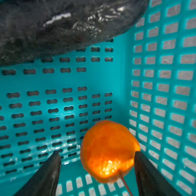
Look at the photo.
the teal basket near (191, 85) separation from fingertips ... 3.6 inches
